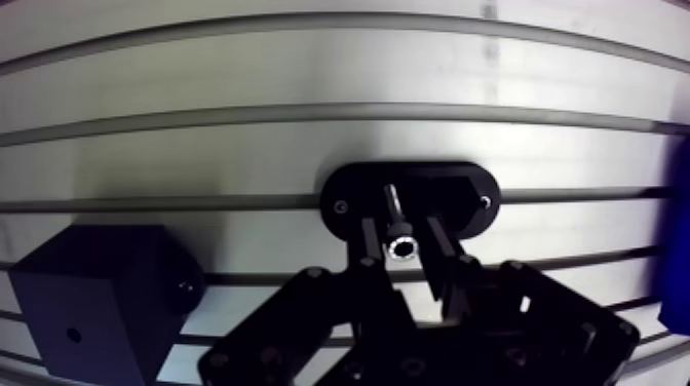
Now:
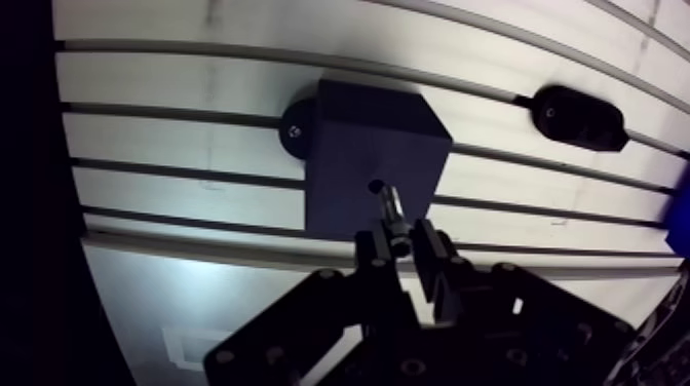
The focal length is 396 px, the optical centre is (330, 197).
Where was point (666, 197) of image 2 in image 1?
[644, 261]
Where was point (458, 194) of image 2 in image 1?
hidden
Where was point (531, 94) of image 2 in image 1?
[307, 189]
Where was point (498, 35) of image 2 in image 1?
[225, 126]
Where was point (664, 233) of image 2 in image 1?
[656, 309]
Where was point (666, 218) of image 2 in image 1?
[654, 287]
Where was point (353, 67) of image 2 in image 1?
[97, 207]
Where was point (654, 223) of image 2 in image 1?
[640, 299]
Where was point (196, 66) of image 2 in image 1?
out of view
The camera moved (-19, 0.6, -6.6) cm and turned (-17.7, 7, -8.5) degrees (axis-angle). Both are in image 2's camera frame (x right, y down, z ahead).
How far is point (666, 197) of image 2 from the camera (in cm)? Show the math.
In image 1: (644, 261)
Lens distortion: too large to triangulate
Estimated depth ≈ 34.8 cm
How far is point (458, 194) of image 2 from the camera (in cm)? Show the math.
In image 1: hidden, so can't triangulate
Estimated depth ≈ 32.2 cm
